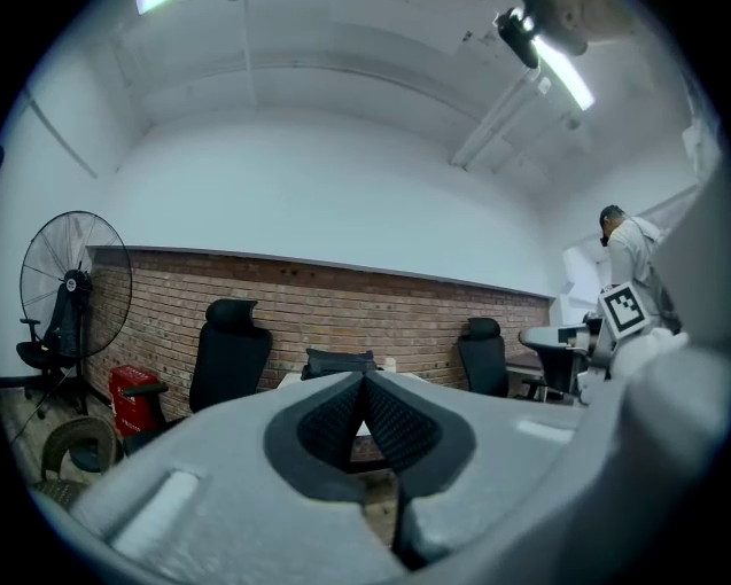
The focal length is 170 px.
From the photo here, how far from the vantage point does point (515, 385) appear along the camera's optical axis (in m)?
1.15

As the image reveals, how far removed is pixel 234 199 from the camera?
2.895 feet

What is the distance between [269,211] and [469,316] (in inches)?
66.42

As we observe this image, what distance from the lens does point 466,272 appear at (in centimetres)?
122.4

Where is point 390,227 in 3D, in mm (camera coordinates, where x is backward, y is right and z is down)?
(-1121, 171, -440)

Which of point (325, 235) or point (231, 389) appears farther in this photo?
point (325, 235)

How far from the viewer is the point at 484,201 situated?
151.2 centimetres

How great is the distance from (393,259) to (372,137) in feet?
4.08

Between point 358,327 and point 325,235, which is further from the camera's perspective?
point 358,327

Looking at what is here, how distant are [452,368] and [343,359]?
963 millimetres

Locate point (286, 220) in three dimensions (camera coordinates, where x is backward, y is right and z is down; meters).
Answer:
(-0.949, -0.480, -0.435)

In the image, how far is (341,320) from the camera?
1.07 meters

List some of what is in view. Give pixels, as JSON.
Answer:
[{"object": "person", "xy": [630, 250]}]

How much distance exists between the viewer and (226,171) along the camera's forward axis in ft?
2.92

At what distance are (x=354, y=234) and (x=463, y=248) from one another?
0.89 metres

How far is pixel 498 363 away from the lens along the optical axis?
1125 millimetres

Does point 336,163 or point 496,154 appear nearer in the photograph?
point 336,163

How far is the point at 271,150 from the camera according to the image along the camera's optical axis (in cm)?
99.7
